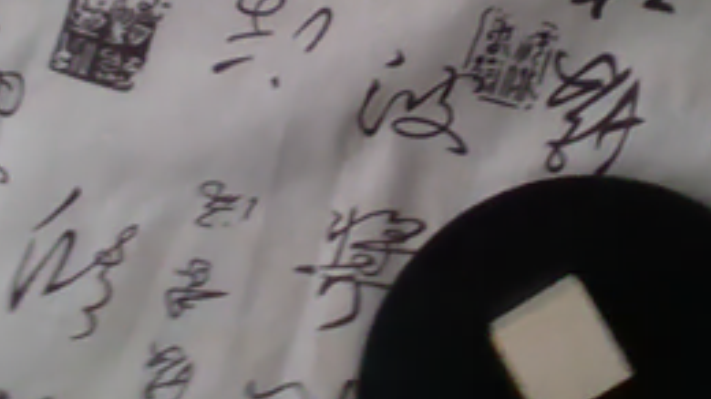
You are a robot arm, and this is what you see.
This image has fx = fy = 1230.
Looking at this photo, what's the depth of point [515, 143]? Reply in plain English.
From where the picture was taken, point [515, 143] is about 410 mm away.
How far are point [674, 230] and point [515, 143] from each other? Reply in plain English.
A straight line from point [674, 230] to point [515, 143] would be 60 mm long.
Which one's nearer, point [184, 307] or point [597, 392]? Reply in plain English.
Of point [184, 307] and point [597, 392], the camera is closer to point [597, 392].
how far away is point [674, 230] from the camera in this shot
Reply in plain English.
The estimated depth of point [674, 230] from the camera is 385 mm.
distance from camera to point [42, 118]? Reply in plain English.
The depth of point [42, 118] is 424 mm.
